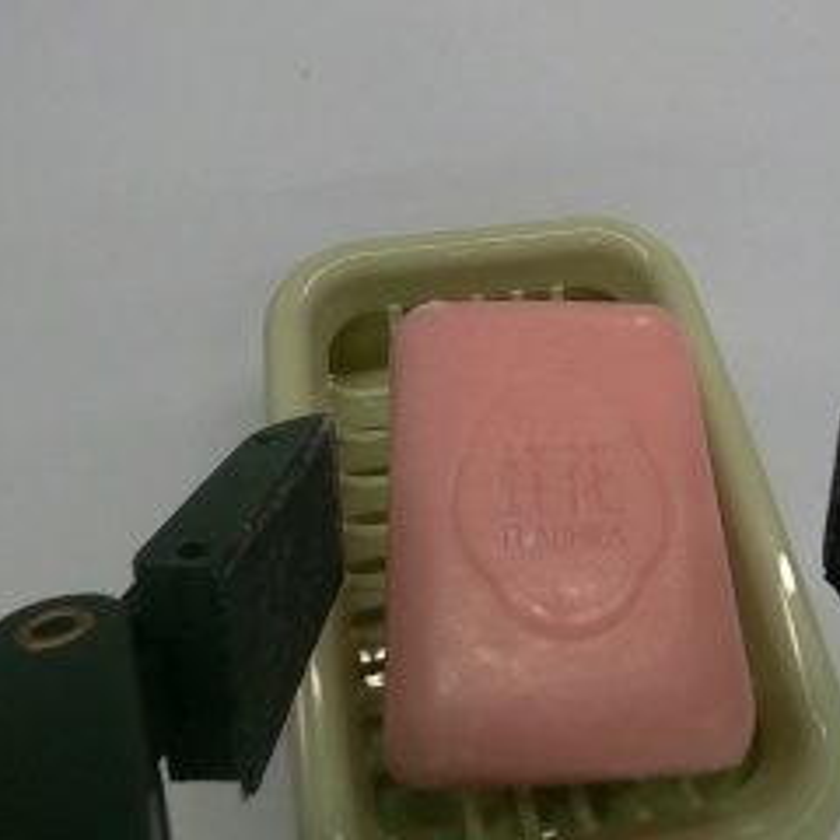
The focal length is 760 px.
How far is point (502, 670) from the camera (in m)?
0.103
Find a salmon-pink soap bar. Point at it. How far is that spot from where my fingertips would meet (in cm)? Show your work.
Where the fingertips would meet: at (569, 470), depth ≈ 11.4 cm
Salmon-pink soap bar: at (568, 677), depth ≈ 10.3 cm
Forward = object depth - fingertip depth = 10.3 - 11.4 = -1.1 cm
Right of the fingertips ≈ -0.1 cm
Down from the fingertips ≈ 2.7 cm
Distance = √(forward² + right² + down²) = √((-1.1)² + (-0.1)² + 2.7²) = 2.9 cm
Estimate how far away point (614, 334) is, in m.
0.126
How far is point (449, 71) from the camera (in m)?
0.223
